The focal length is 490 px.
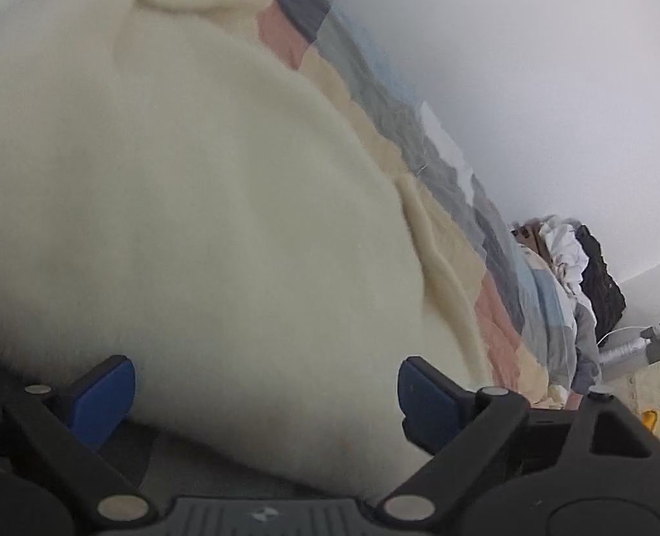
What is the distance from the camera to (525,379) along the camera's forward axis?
755 mm

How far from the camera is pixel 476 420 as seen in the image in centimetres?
9.2

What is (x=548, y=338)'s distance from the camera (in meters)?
0.991

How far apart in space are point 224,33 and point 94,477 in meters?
0.306

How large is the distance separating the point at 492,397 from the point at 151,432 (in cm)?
14.4

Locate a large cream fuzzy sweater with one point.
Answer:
(139,182)

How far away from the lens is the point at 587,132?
4.284ft

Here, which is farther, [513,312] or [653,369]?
[653,369]

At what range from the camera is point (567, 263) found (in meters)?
1.356

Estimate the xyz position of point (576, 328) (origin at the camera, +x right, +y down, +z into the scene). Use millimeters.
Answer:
(611, 149, 1100)

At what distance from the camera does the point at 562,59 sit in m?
1.176

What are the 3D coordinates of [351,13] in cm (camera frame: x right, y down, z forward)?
(4.5, -42.8, 75.4)

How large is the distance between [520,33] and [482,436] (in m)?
1.349

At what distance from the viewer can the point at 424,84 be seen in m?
1.306

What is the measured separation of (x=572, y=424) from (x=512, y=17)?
133.0cm

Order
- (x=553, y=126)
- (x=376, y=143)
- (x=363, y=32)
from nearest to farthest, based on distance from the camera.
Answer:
(x=376, y=143) → (x=363, y=32) → (x=553, y=126)

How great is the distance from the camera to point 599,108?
4.091ft
